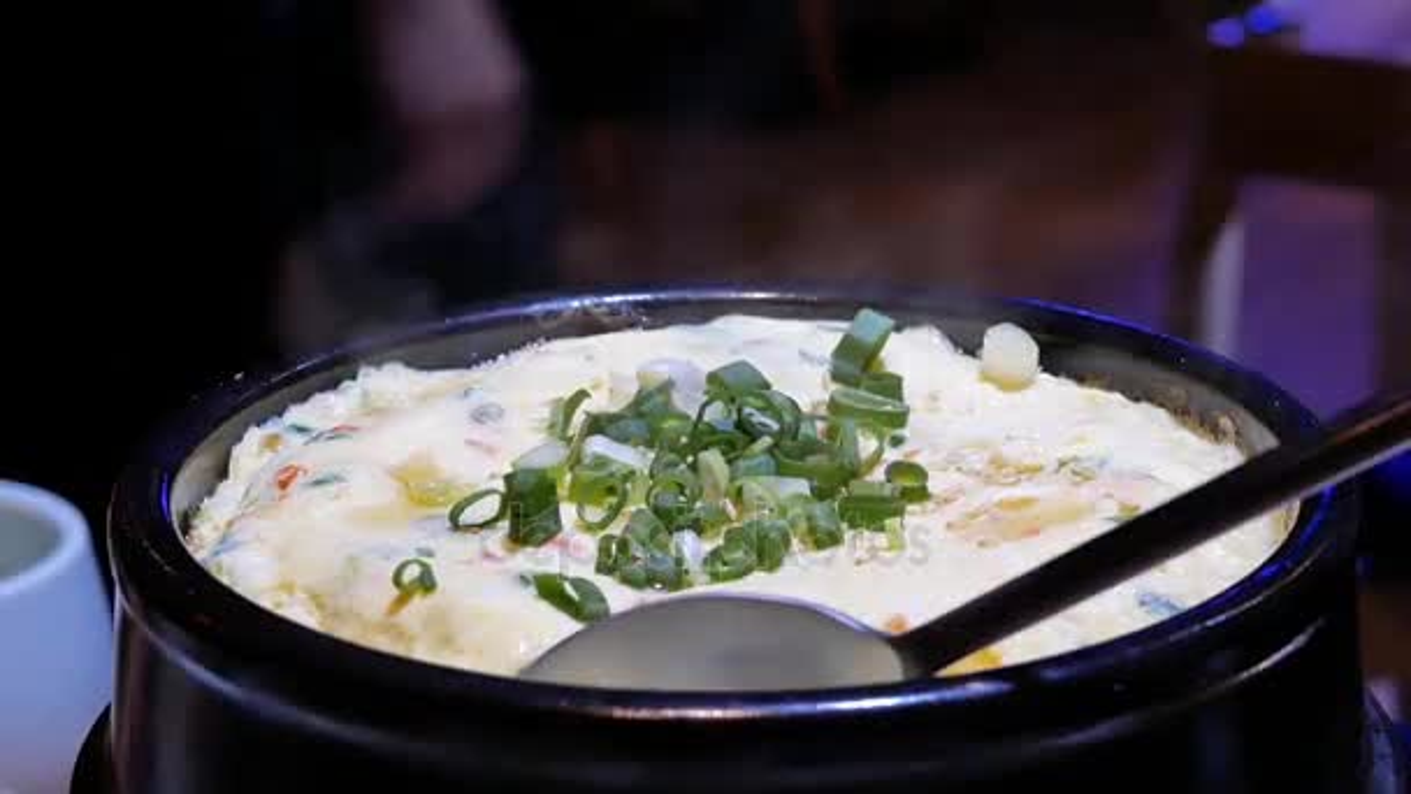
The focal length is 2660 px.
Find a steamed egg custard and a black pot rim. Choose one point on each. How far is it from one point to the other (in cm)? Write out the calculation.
Steamed egg custard: pixel (708, 486), depth ~ 34.9 cm
Black pot rim: pixel (286, 641), depth ~ 28.7 cm
Difference across the image ~ 4.8 cm
Depth difference = 34.9 - 28.7 = 6.2 cm
Total distance = sqrt(difference across the image**2 + depth difference**2) = sqrt(4.8**2 + 6.2**2) = 7.8 cm
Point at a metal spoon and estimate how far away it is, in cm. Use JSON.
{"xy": [968, 625], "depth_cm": 29.3}
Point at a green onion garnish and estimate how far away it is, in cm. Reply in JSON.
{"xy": [715, 472], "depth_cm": 35.0}
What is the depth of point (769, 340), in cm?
40.0
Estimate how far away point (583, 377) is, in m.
0.39
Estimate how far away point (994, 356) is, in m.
0.39
